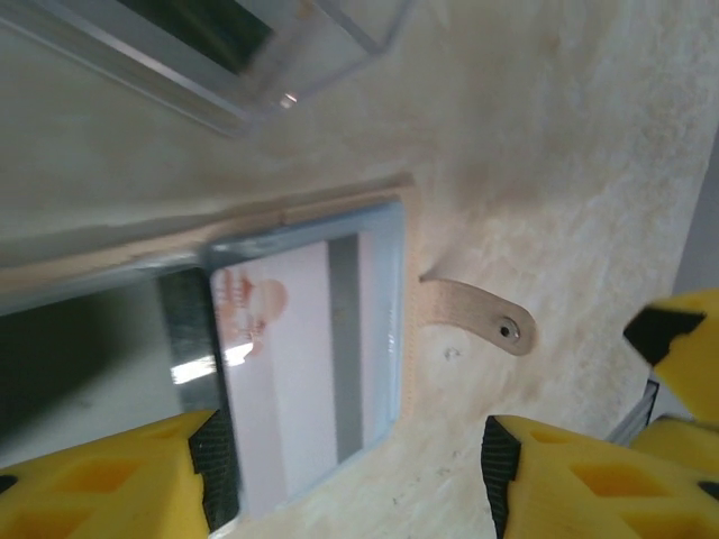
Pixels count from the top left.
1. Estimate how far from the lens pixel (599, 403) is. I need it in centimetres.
About 42.4 centimetres from the camera.
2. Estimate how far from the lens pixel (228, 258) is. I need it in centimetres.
About 11.5 centimetres from the camera.
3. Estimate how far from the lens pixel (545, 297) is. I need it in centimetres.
About 27.3 centimetres from the camera.
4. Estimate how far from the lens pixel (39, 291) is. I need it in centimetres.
About 9.2 centimetres from the camera.
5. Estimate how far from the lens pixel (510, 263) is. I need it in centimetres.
About 23.2 centimetres from the camera.
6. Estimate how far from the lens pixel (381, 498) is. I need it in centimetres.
About 20.8 centimetres from the camera.
